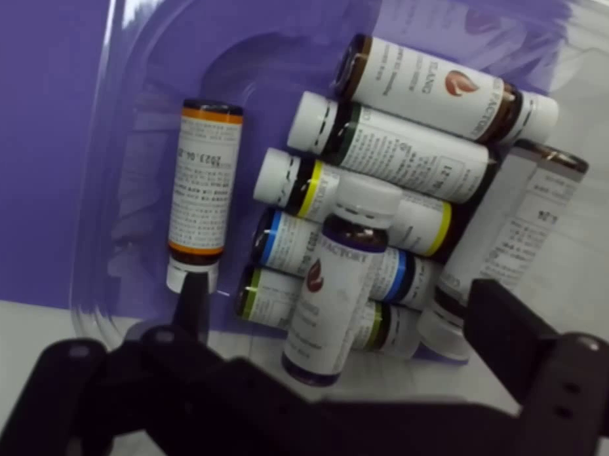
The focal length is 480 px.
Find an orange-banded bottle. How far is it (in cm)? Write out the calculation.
Pixel: (211, 118)
Endpoints: (173, 193), (230, 201)
Apparent span = √((230 − 173)² + (201 − 193)²) = 58 px
Actual span ≈ 2.3 cm
Depth = focal length × actual span ÷ apparent span = 480 × 2.3 ÷ 58 = 19.0 cm
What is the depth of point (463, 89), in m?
0.167
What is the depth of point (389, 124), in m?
0.171
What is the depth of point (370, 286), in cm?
17.1
